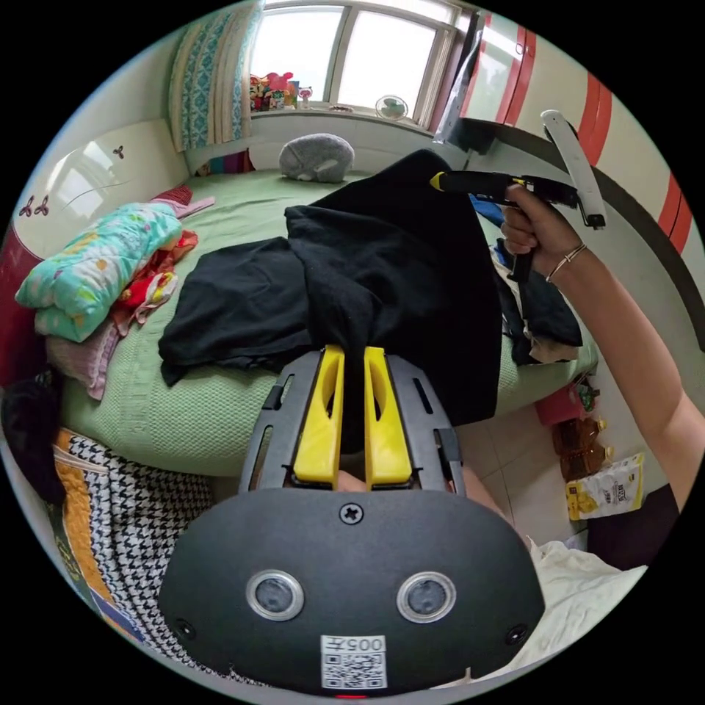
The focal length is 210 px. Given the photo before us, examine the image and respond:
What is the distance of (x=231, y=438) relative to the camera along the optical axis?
0.272m

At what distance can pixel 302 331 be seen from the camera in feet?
1.153

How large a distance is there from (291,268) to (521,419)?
1.272 metres

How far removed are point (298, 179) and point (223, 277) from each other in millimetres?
965

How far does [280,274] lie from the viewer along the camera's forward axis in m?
0.402

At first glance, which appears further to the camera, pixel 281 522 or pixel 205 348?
pixel 205 348

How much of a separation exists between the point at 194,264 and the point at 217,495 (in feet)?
2.442

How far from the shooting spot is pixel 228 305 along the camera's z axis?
335 millimetres

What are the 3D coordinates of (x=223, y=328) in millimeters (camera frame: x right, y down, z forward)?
(-233, -52, 319)

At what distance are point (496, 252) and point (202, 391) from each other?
0.771 m

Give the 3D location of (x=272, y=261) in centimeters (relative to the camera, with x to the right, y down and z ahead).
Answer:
(-18.9, -21.9, 42.0)

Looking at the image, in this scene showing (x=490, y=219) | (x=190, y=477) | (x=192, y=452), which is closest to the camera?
(x=192, y=452)

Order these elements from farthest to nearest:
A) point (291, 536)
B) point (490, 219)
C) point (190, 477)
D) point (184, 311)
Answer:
point (490, 219) > point (190, 477) > point (184, 311) > point (291, 536)

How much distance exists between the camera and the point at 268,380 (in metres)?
0.319

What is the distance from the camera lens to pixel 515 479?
71.9cm

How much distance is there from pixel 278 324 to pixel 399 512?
346mm

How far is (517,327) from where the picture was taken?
16.07 inches

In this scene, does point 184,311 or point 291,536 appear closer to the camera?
point 291,536

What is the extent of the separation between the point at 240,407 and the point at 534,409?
1416 millimetres

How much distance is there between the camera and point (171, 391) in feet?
0.888

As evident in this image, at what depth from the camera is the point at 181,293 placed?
33.4 cm

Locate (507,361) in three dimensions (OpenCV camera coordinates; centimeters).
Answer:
(35.4, 0.9, 40.5)

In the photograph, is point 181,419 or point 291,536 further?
point 181,419
